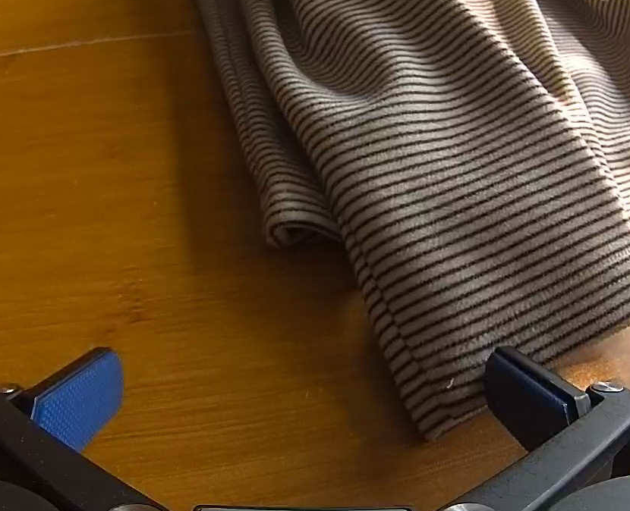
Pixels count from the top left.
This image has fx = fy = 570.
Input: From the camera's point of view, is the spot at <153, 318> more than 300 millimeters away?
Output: no
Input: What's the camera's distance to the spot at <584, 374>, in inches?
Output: 6.6 inches
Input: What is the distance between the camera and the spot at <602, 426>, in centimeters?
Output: 8.3 centimeters
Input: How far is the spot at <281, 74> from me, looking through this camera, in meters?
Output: 0.195 meters
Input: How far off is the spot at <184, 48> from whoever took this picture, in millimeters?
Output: 242 millimeters
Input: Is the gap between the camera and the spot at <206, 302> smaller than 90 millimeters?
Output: no
